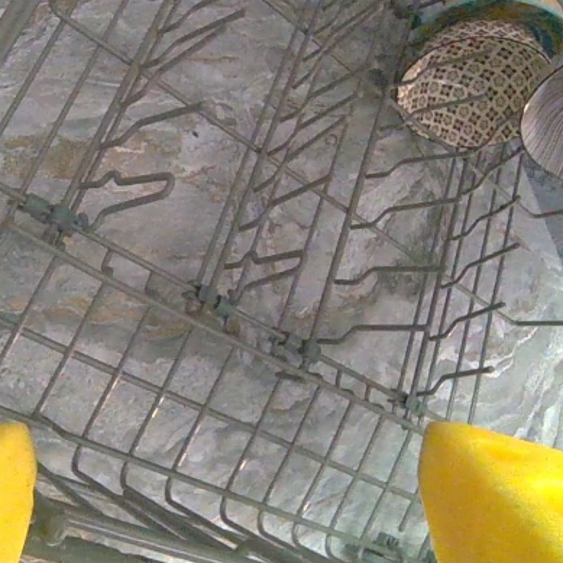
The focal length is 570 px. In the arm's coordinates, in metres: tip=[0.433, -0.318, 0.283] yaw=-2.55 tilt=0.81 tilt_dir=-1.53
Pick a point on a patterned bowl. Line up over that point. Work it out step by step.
Patterned bowl: at (471, 74)
Where the gripper would land: (1, 391)
Error right in the image ≈ 0.321 m
Error up in the image ≈ 0.237 m
Image right, in the arm's axes = (cos(yaw), sin(yaw)) = (cos(-2.55), sin(-2.55)) = (-0.830, -0.558)
Image up, in the arm's axes = (-sin(yaw), cos(yaw)) = (0.558, -0.830)
Move = error right · image right + error up · image up = 0.321 · (-0.830, -0.558) + 0.237 · (0.558, -0.830) = (-0.134, -0.376) m
Goal = tip + move = (0.433, -0.318) + (-0.134, -0.376) = (0.299, -0.694) m
Length of the move = √((-0.134)² + (-0.376)²) = 0.399 m
Lined up before moving (within 0.02 m)? 0.399 ≥ 0.02, so no
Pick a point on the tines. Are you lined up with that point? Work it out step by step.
Tines: at (167, 190)
Where the gripper would land: (1, 391)
Error right in the image ≈ 0.096 m
Error up in the image ≈ 0.130 m
Image right, in the arm's axes = (cos(yaw), sin(yaw)) = (cos(-2.55), sin(-2.55)) = (-0.830, -0.558)
Image up, in the arm's axes = (-sin(yaw), cos(yaw)) = (0.558, -0.830)
Move = error right · image right + error up · image up = 0.096 · (-0.830, -0.558) + 0.130 · (0.558, -0.830) = (-0.007, -0.161) m
Goal = tip + move = (0.433, -0.318) + (-0.007, -0.161) = (0.426, -0.479) m
Length of the move = √((-0.007)² + (-0.161)²) = 0.161 m
Lined up (within 0.02 m)? 0.161 ≥ 0.02, so no
